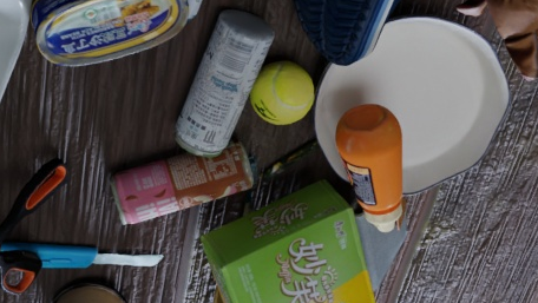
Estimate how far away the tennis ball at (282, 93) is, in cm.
110.5
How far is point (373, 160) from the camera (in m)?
1.09
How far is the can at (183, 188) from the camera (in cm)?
115.5
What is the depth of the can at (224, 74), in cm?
108.9
